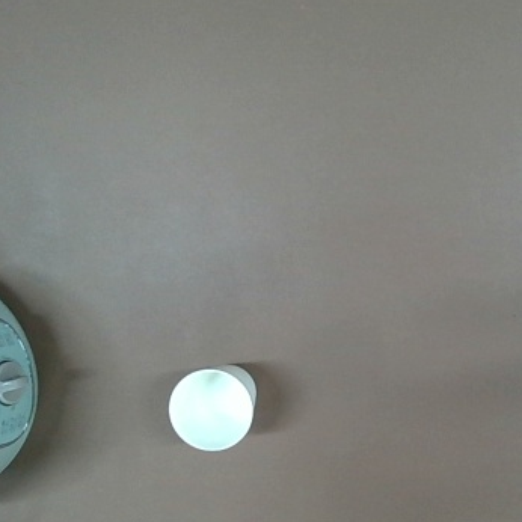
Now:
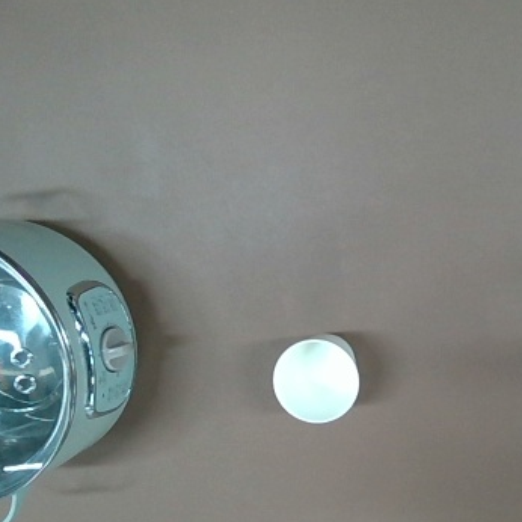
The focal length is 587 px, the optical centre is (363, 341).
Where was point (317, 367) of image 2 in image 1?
[213, 396]
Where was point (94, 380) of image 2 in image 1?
out of view
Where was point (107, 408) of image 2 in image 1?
[1, 441]
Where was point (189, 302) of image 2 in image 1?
[92, 336]
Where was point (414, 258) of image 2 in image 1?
[310, 291]
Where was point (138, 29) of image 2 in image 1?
[39, 74]
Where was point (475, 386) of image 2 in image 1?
[373, 413]
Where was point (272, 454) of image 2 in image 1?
[177, 485]
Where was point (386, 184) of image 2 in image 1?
[282, 222]
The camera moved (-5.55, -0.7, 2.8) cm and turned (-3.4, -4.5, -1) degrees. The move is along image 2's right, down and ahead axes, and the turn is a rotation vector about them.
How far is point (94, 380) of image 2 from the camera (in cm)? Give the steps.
Match in image 1: out of view, so can't triangulate
Estimated depth ≈ 50.3 cm
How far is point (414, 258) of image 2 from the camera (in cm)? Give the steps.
Match in image 1: (310, 291)
Lens distortion: small
Without the rotation = (310, 291) rotated by (3.4, 4.5, 1) degrees = (357, 255)
Disparity in x = 357 - 414 = -57 px
Pixels from centre = 357 - 363 = -6 px
Depth = (focal length · move right - pixels from centre · move ahead) / disparity = (587 · (-5.55) - (-6) · 2.8) / (-57) = (-3257.85 - (-16.8)) / (-57) = -3241.05 / (-57) = 56.9 cm
